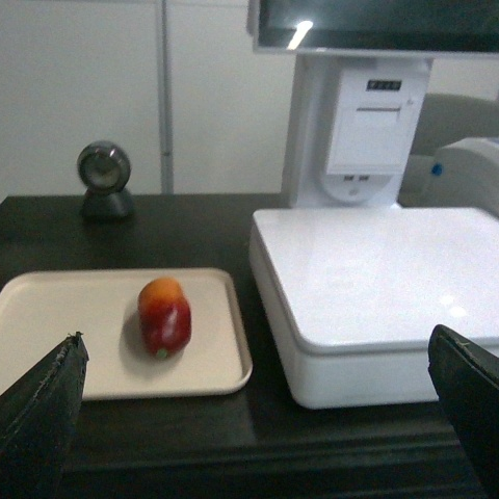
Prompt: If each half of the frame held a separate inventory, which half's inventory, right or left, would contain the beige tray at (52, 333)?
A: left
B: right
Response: A

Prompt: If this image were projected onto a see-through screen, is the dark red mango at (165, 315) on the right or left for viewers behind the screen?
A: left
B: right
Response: B

